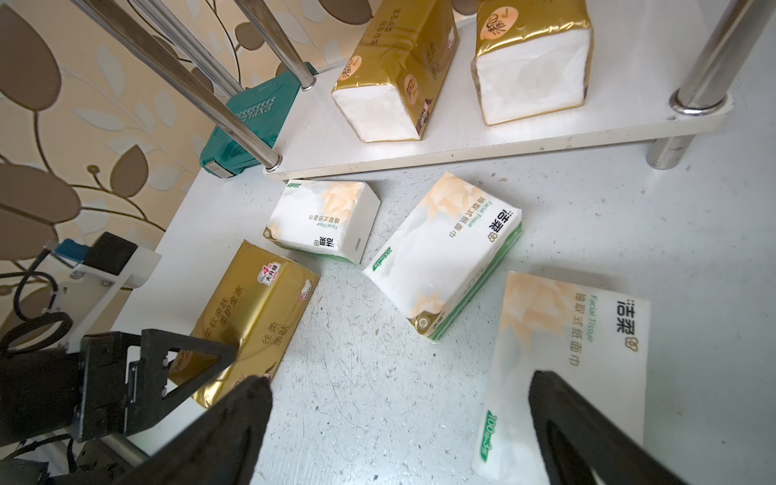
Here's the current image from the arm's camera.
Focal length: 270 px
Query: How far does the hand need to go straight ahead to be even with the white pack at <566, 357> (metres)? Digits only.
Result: 0.068
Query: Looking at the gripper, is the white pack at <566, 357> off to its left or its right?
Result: right
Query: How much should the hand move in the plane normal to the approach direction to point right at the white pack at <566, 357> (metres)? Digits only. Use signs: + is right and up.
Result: [0.115, -0.061]
